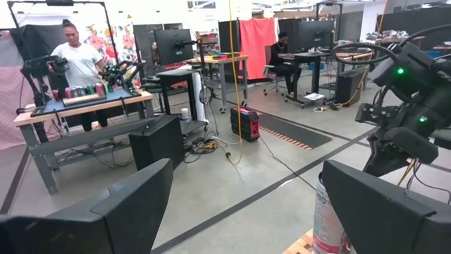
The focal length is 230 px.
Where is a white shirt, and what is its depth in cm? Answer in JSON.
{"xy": [83, 56], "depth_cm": 251.4}
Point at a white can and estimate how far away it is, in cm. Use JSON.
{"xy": [329, 235], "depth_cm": 35.3}
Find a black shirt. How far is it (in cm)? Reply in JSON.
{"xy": [277, 49], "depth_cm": 450.8}
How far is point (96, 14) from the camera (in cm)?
333.1
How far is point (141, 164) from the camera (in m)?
2.301
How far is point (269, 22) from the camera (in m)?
5.444
